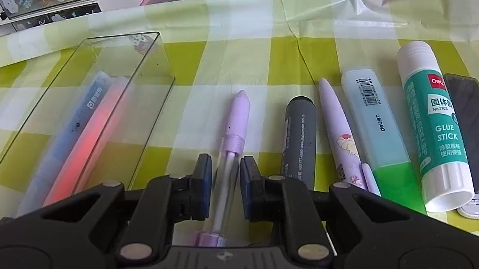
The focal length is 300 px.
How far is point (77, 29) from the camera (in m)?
0.265
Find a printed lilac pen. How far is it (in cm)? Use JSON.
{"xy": [337, 131], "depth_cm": 16.2}
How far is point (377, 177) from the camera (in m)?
0.137
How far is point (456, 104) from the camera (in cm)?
16.4
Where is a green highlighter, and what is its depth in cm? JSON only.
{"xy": [376, 127], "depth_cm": 15.7}
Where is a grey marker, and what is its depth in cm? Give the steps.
Location: (299, 135)
Edge pixels: (284, 141), (317, 143)
Size in pixels = √((317 − 284)² + (143 − 141)²) = 33 px
True size ≈ 1.8 cm
Depth = focal length × true size / size in pixels = 300 × 1.8 / 33 = 16.4 cm
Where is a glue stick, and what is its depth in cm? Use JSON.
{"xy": [433, 123], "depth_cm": 13.6}
